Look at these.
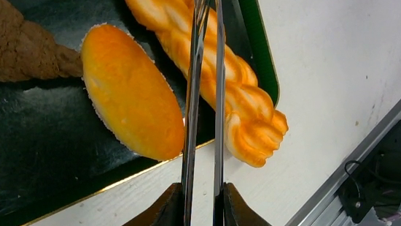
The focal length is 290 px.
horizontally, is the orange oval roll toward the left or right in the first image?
left
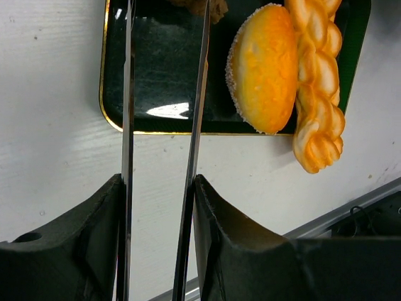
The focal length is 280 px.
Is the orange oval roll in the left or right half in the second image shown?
right
